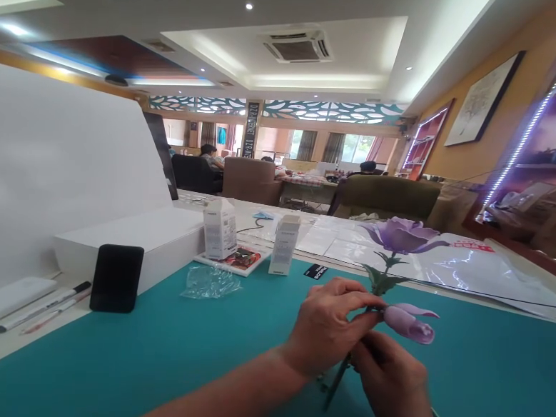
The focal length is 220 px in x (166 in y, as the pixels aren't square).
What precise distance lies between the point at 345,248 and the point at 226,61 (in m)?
6.235

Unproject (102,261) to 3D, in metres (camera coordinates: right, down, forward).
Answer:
(-0.345, 0.138, 0.444)

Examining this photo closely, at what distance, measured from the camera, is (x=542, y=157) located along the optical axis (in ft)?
4.072

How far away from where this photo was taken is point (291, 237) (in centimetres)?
58.6

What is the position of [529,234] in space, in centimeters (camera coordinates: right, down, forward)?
(112.2, 15.7, 99.5)

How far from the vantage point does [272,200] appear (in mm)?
3553

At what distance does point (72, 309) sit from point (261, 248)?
0.487 m

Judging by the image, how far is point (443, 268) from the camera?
892 millimetres

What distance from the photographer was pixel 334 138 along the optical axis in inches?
296.29

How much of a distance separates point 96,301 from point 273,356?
0.413m

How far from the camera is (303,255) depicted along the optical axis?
2.549ft

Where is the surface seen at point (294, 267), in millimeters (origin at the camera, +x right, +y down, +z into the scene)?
(49, 238, 682)

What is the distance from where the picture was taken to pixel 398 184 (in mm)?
1874

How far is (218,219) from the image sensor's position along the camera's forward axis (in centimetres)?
62.6

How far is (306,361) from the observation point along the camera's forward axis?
0.750ft
